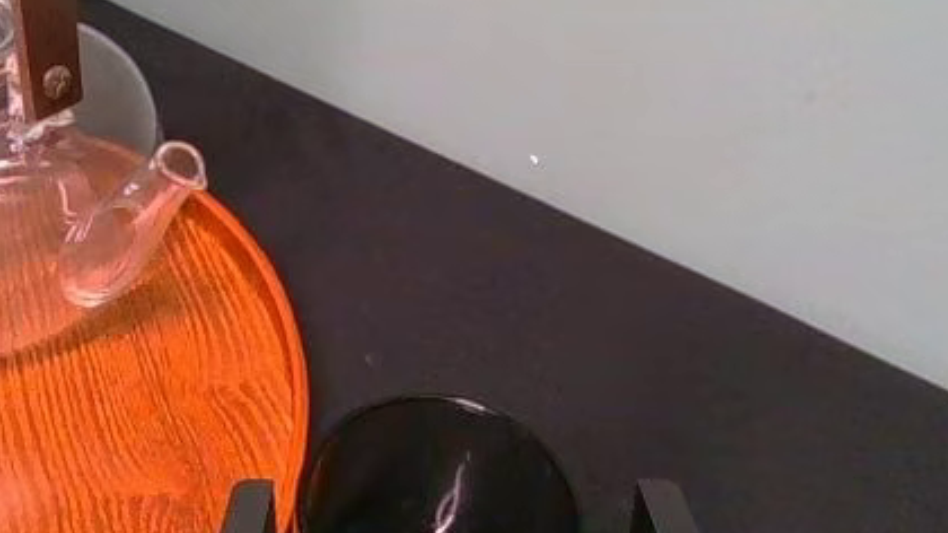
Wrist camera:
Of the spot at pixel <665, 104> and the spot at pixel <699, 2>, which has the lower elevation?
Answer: the spot at pixel <665, 104>
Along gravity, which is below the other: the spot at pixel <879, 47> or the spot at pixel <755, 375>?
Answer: the spot at pixel <755, 375>
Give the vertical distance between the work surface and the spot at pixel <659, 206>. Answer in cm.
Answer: approx. 1.9 centimetres
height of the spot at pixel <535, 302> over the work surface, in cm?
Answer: approx. 0.0 centimetres
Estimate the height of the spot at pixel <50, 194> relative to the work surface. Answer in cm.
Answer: approx. 6.6 centimetres
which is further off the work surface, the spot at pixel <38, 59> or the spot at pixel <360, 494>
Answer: the spot at pixel <38, 59>
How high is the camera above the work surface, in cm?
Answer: approx. 22.4 centimetres
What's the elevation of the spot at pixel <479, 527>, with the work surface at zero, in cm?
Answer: approx. 1.9 centimetres
